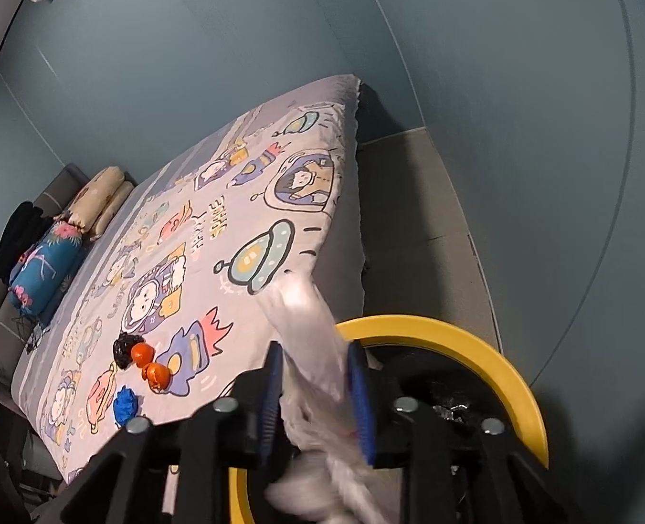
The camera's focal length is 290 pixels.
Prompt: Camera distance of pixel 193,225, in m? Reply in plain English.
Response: Pixel 193,225 sits about 0.750 m away.

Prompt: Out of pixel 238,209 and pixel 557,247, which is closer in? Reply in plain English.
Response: Pixel 557,247, it seems.

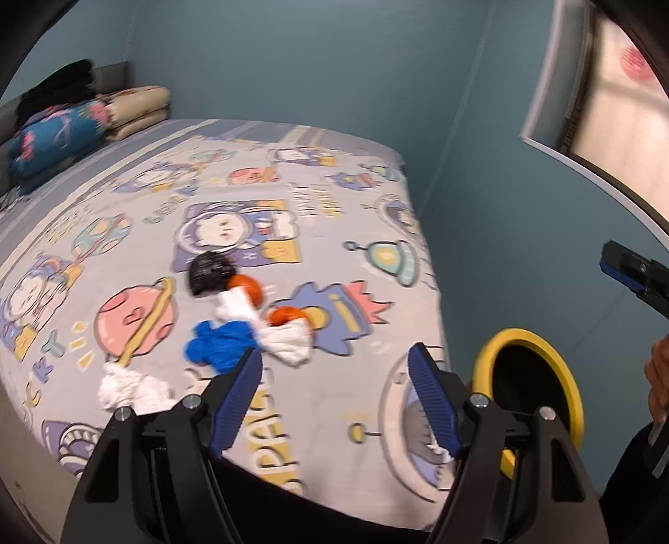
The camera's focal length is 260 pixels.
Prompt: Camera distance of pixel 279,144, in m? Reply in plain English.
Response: Pixel 279,144 sits about 1.015 m away.

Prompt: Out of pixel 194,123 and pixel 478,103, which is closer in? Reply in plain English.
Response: Pixel 478,103, it seems.

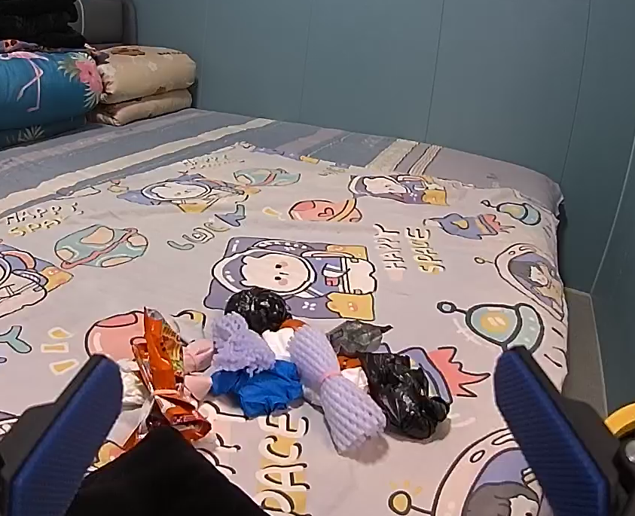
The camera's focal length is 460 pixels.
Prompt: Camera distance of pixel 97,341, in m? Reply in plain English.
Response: Pixel 97,341 sits about 0.531 m away.

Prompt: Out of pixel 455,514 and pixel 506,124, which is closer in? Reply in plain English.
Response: Pixel 455,514, it seems.

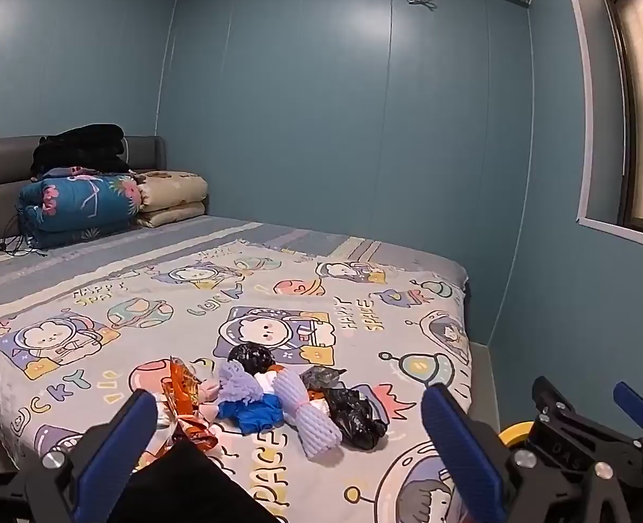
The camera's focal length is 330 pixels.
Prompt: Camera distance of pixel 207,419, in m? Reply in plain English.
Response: Pixel 207,419 sits about 0.411 m away.

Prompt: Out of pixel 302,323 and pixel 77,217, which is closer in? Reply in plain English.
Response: Pixel 302,323, it seems.

